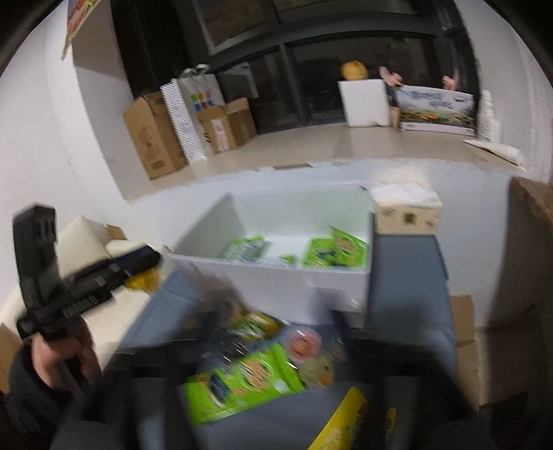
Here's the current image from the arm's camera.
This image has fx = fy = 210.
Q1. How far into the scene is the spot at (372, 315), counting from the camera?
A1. ~26.5 cm.

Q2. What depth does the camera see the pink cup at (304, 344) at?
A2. ~23.5 cm.

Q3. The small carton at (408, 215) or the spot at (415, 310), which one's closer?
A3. The spot at (415, 310).

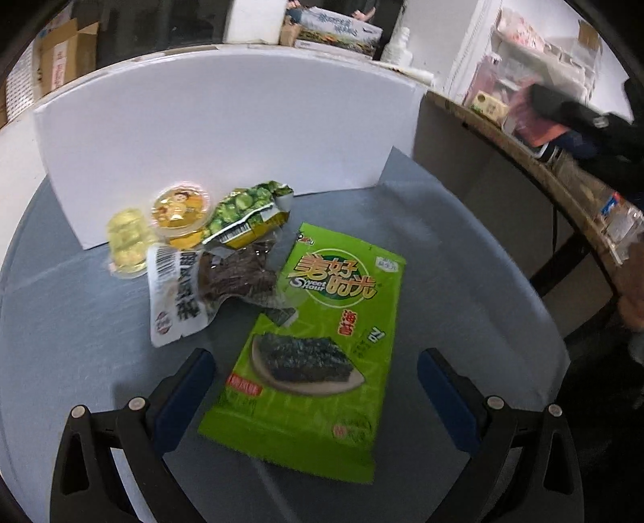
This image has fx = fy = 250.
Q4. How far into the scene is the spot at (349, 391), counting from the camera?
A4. ~10.6 cm.

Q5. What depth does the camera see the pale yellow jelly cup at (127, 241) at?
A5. ~11.9 cm.

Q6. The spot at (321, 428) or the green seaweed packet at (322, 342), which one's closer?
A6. The spot at (321, 428).

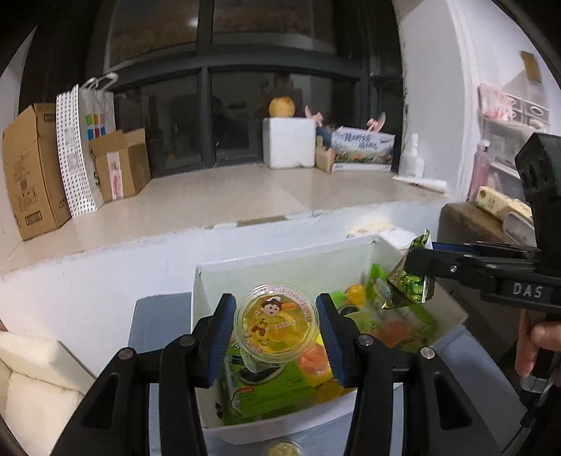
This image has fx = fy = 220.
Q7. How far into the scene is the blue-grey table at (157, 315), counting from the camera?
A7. ~33.3 cm.

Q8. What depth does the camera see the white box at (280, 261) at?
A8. ~29.7 cm.

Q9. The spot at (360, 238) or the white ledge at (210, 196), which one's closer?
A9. The spot at (360, 238).

